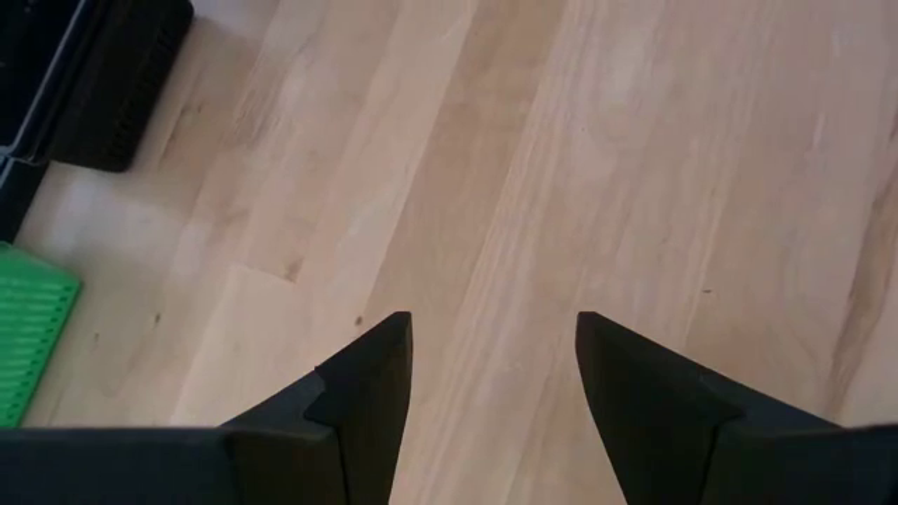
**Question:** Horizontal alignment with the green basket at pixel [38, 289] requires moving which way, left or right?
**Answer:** left

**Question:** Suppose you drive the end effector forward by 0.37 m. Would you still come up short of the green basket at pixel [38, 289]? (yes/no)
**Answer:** No.

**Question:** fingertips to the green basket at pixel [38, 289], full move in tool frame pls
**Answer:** Left by 0.265 m; down by 0.058 m; forward by 0.155 m.

